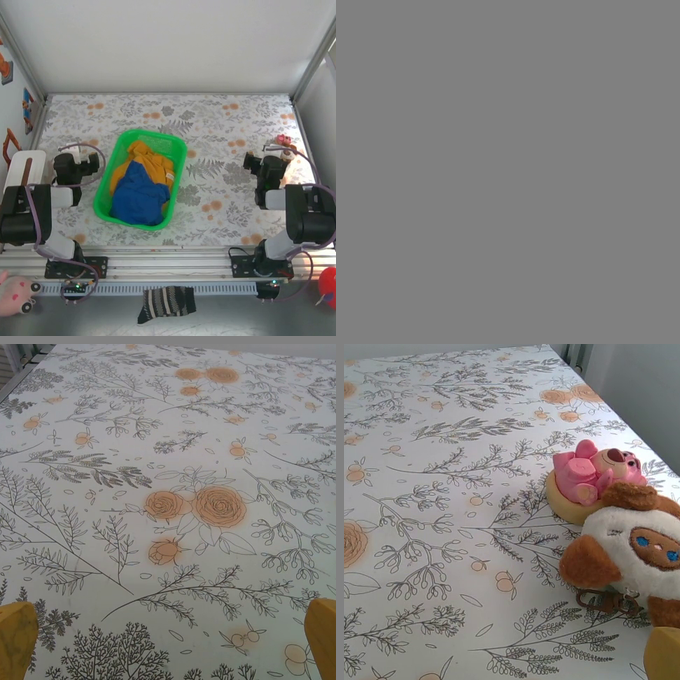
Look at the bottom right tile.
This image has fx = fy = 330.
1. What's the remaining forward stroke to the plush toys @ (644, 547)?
8 centimetres
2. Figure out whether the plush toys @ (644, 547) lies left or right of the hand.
right
